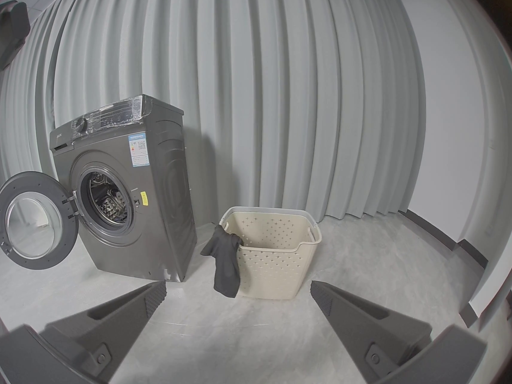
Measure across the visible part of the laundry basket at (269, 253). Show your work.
Real size ~ 42.0 cm
Edges: (266, 299), (272, 208)
Apparent size = sqrt((272 - 266)**2 + (299 - 208)**2) = 91 px
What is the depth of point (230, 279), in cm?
49.7
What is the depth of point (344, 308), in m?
0.06
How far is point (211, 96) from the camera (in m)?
0.84
